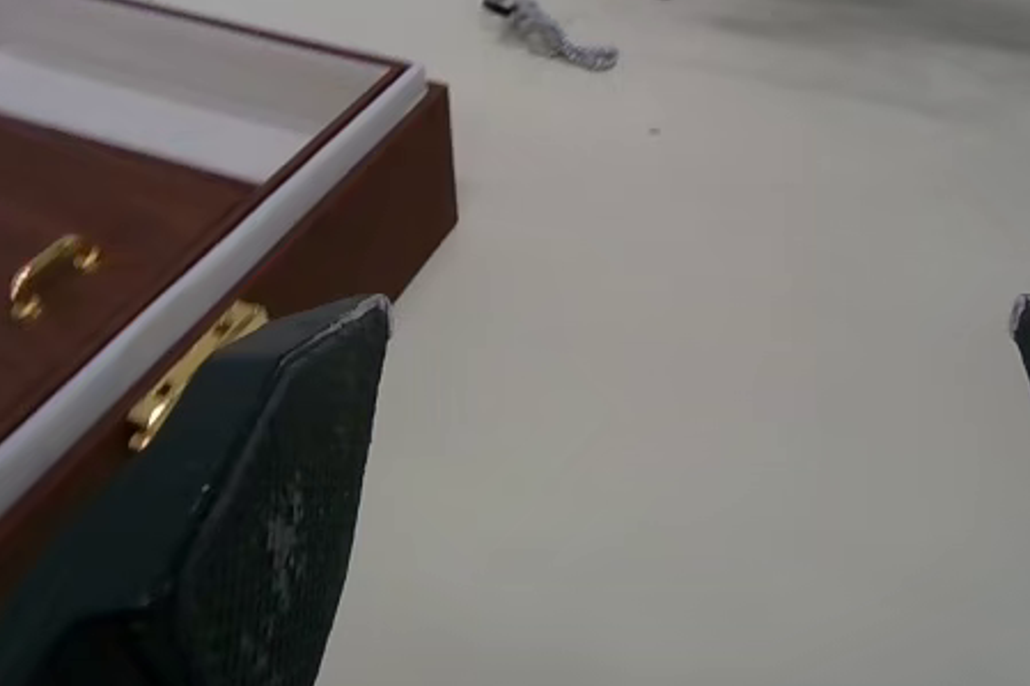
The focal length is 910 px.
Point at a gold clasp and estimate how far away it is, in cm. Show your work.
Pixel: (239, 308)
Edge pixels: (132, 436), (254, 306)
Apparent size = √((254 - 132)² + (436 - 306)²) = 178 px
True size ≈ 3.4 cm
Distance from the camera = focal length · true size / apparent size = 910 · 3.4 / 178 = 17.4 cm
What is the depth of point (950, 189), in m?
0.31
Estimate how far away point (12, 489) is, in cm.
14.3
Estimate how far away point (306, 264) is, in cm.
20.7
